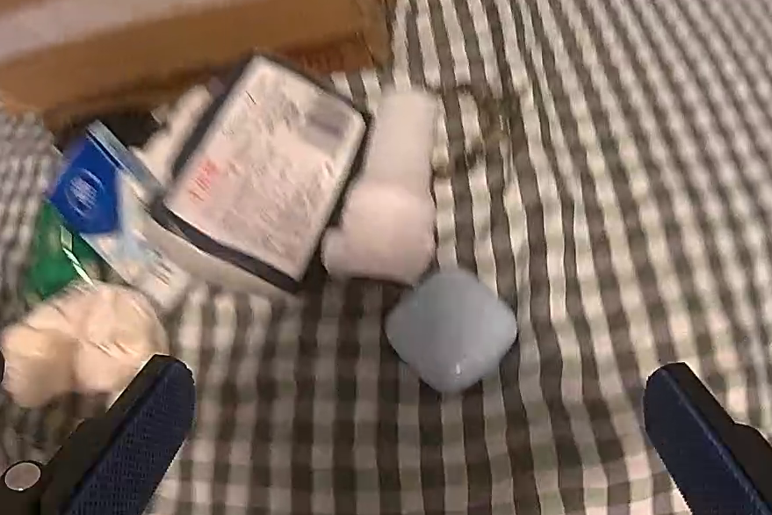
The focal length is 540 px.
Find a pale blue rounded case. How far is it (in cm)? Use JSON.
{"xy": [453, 329], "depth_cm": 21.6}
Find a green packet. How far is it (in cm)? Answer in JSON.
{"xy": [54, 258], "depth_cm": 24.8}
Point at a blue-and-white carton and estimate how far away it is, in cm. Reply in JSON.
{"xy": [97, 188], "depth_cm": 23.2}
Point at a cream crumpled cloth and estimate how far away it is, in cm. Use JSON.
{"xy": [80, 337], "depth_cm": 21.5}
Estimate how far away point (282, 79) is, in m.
0.26
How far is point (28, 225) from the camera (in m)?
0.28
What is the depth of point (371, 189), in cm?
23.4
